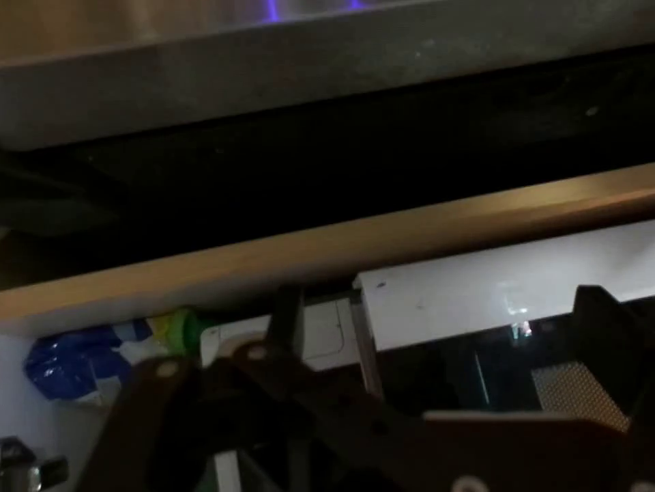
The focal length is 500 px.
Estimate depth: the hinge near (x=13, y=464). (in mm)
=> 279 millimeters
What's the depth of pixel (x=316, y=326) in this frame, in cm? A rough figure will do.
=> 30 centimeters
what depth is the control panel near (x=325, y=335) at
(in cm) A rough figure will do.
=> 30 centimeters
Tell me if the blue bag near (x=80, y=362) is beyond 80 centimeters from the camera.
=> no
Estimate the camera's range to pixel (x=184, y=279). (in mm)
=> 284 millimeters
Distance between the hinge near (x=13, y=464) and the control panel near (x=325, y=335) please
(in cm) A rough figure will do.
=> 18 centimeters
